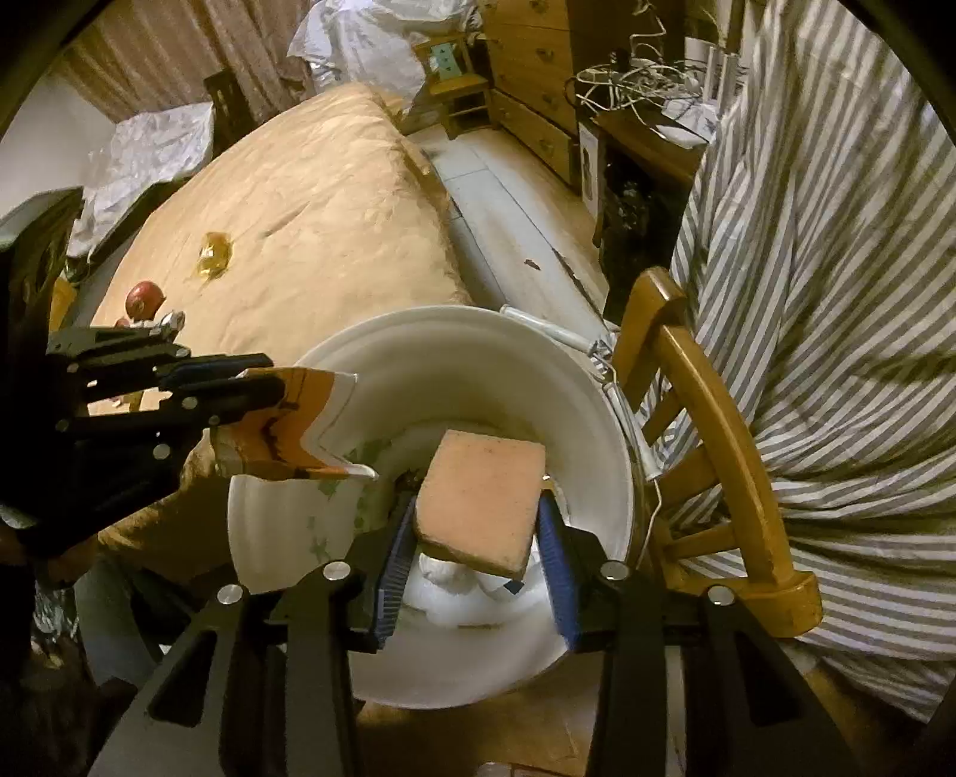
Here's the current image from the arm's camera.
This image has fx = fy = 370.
(1) In the camera's frame, with x right, y down, z forward, what is the (x, y, z) position of the sponge in meters?
Solution: (0.000, 0.034, 0.114)
